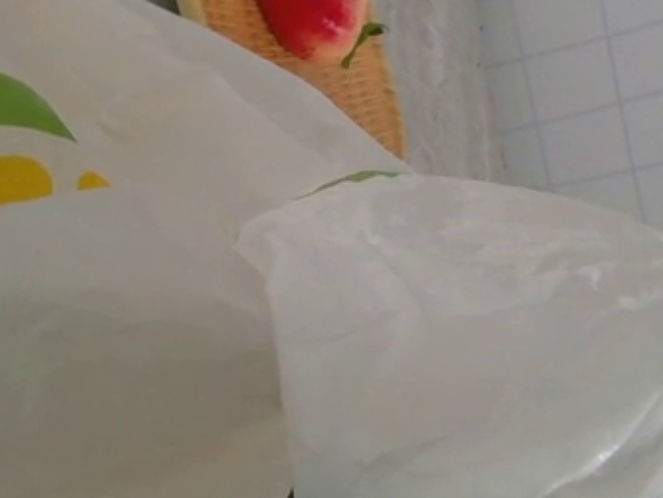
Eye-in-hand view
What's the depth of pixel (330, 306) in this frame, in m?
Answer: Around 0.118 meters.
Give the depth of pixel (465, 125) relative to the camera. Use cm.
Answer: Around 70.6 centimeters.
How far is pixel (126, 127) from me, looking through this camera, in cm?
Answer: Around 28.9 centimeters.
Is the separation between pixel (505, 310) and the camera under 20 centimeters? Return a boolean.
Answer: True
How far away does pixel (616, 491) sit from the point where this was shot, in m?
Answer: Around 0.108 meters.
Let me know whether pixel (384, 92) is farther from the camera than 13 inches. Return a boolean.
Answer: True
